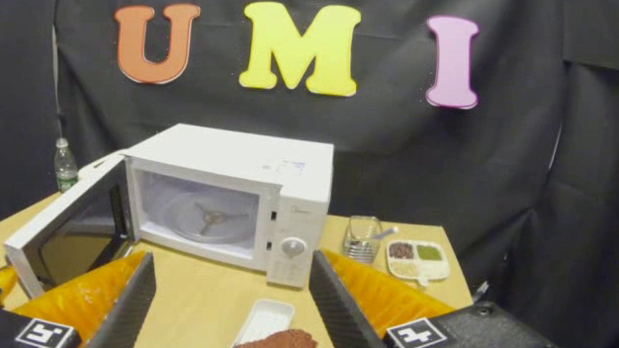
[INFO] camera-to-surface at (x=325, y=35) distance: 34.9 inches
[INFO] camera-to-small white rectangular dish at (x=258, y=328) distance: 19.2 inches
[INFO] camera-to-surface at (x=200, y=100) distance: 38.8 inches
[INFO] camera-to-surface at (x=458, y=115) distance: 35.9 inches
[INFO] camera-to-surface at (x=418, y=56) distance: 34.2 inches
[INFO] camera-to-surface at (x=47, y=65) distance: 32.0 inches
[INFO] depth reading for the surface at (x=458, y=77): 34.1 inches
